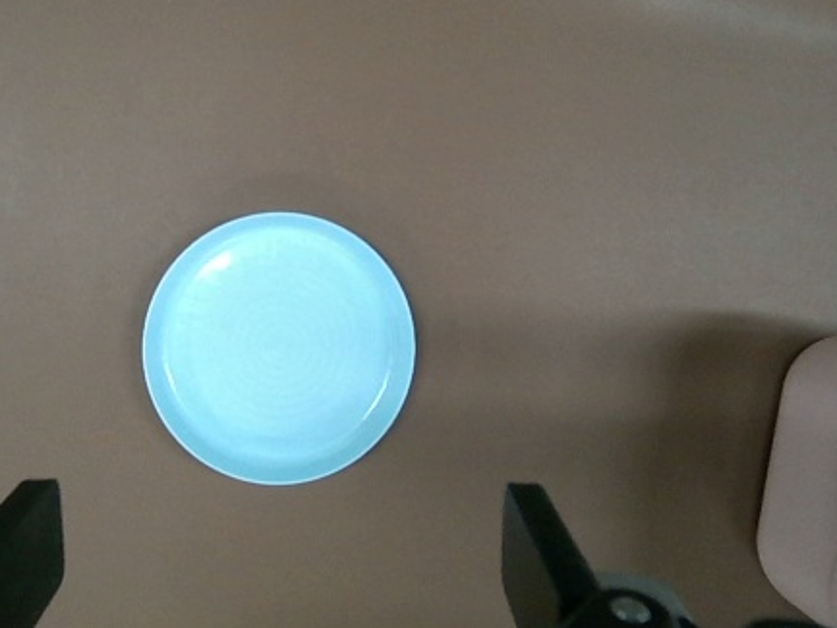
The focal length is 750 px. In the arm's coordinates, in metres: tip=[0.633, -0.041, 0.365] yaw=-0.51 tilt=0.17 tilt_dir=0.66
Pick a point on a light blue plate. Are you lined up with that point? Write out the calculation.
Light blue plate: at (277, 339)
Going straight down, the gripper lands at: (281, 369)
Gap right in the image ≈ -0.003 m
Gap up in the image ≈ 0.021 m
Image right, in the arm's axes = (cos(yaw), sin(yaw)) = (cos(-0.51), sin(-0.51)) = (0.873, -0.488)
Image up, in the arm's axes = (-sin(yaw), cos(yaw)) = (0.488, 0.873)
Move = gap right × image right + gap up × image up = -0.003 × (0.873, -0.488) + 0.021 × (0.488, 0.873) = (0.008, 0.020) m
New position = tip + move = (0.633, -0.041) + (0.008, 0.020) = (0.641, -0.021) m
Distance to move = √(0.008² + 0.020²) = 0.022 m
Lined up (within 0.02 m)? 0.022 ≥ 0.02, so no
